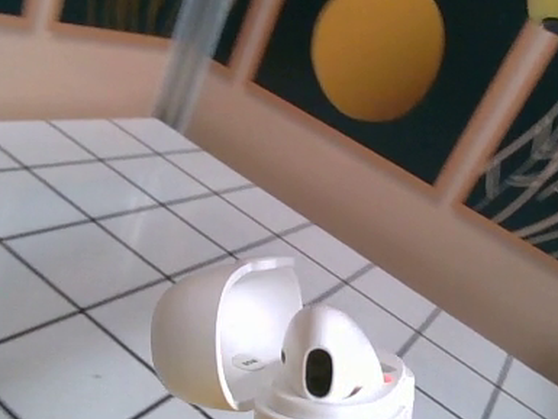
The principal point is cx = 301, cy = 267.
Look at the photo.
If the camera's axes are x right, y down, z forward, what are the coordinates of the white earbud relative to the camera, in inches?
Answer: (0.2, 0.5, 3.0)
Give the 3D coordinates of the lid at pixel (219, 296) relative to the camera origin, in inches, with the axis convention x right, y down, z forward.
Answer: (-0.4, 0.2, 3.0)
